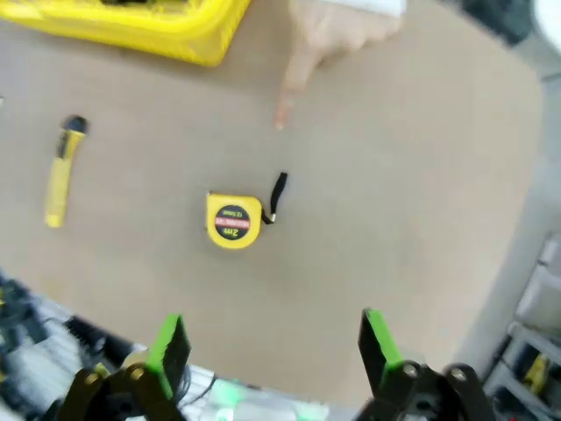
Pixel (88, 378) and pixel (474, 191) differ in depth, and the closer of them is pixel (88, 378).
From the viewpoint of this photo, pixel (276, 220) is 14.3 in away.
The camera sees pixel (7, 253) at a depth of 13.8 in.
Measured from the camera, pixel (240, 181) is 14.0 in away.
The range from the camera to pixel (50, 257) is 14.0 in.
